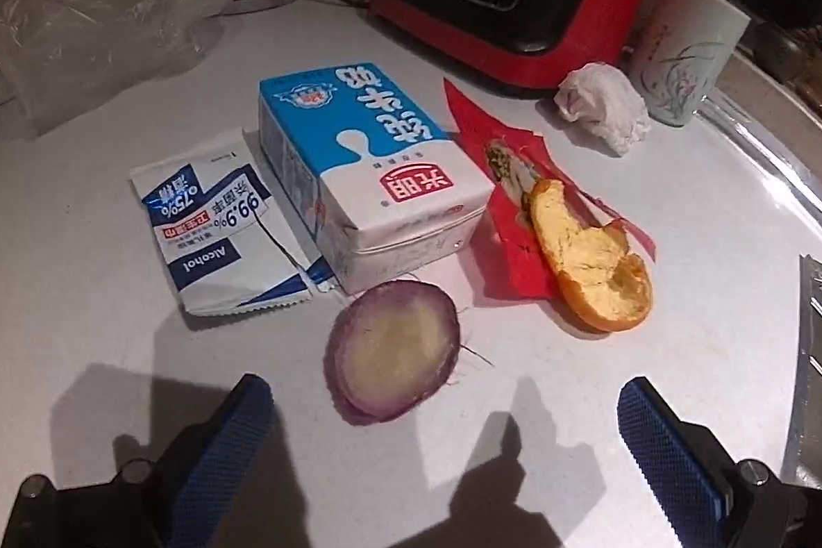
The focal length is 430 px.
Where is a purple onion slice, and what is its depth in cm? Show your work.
Pixel: (391, 345)
Opposite edges: (358, 298), (426, 398)
Apparent span = sqrt((426 - 358)**2 + (398 - 298)**2) = 121 px
Actual span ~ 4.2 cm
Distance = focal length * actual span / apparent span = 430 * 4.2 / 121 = 14.9 cm
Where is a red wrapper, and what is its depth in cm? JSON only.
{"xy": [508, 203], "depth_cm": 19.1}
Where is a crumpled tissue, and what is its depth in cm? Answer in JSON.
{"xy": [602, 106], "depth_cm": 25.9}
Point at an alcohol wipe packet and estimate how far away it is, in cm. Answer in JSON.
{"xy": [212, 228], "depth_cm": 16.9}
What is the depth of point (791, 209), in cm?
34.5
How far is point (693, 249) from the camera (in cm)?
24.8
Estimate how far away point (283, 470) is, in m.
0.124
